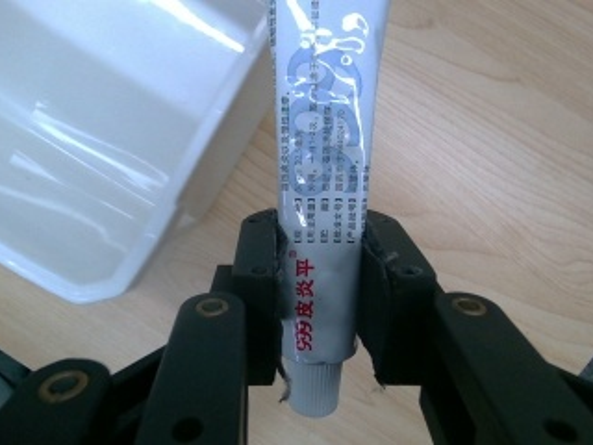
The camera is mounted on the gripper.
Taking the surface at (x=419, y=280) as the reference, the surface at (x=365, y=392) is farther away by twenty centimetres.
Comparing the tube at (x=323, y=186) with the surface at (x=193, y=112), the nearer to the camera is the tube at (x=323, y=186).
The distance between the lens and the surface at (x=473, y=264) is twenty-seven centimetres.
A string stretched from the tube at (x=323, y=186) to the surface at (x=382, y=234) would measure two centimetres.
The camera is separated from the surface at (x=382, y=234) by nine centimetres.
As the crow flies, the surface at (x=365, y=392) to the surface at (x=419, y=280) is twenty-three centimetres.
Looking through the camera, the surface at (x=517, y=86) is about twenty-five centimetres away.
